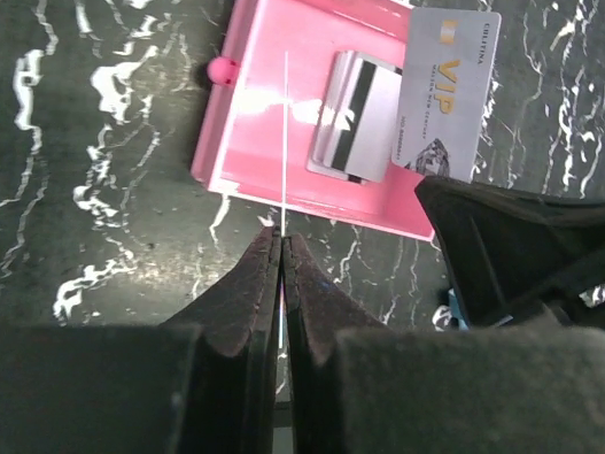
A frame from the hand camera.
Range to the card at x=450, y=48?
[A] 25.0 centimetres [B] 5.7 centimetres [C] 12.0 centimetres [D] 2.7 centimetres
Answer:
[A] 25.0 centimetres
